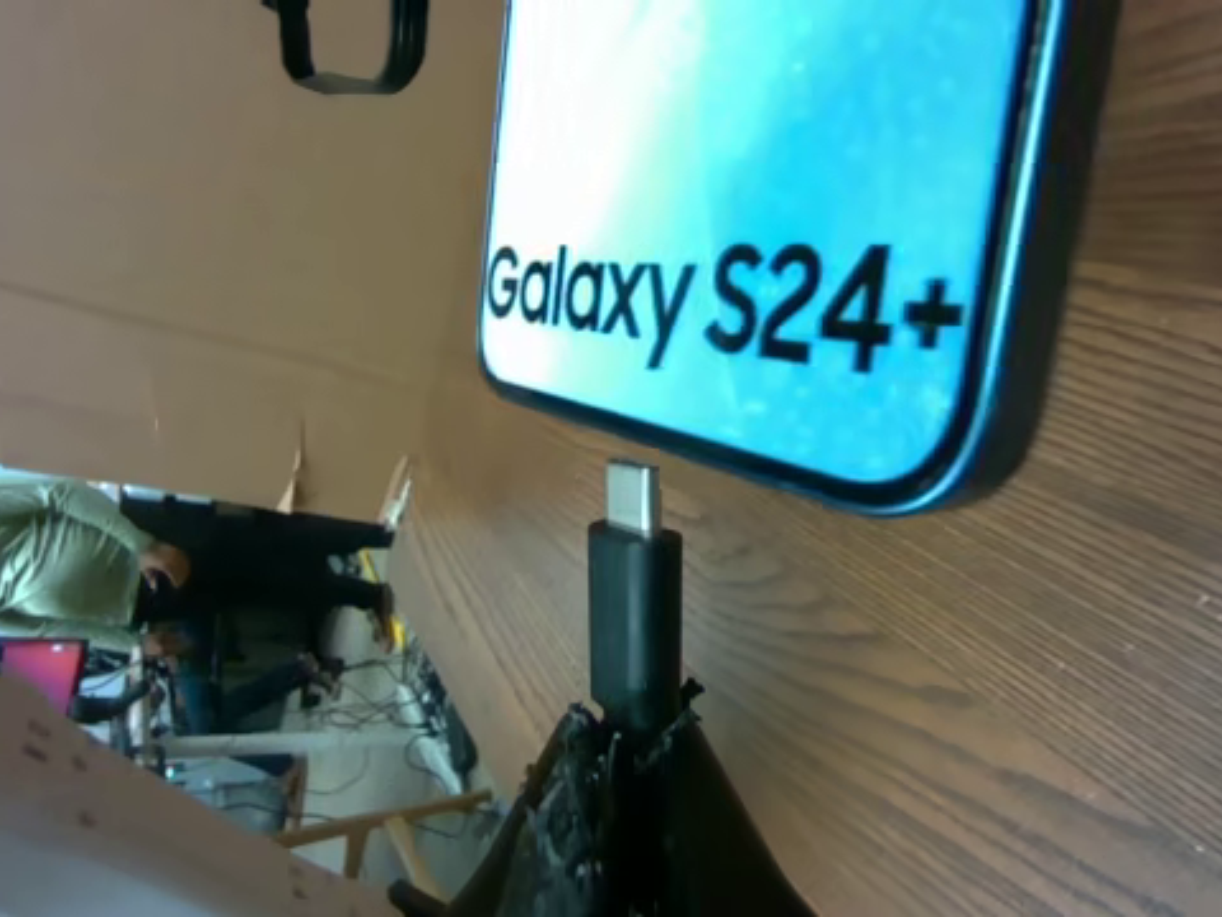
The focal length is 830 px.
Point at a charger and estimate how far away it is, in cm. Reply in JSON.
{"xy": [637, 612], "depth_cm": 8.7}
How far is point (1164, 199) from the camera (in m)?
0.286
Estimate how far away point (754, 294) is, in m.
0.068
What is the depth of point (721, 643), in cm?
43.1
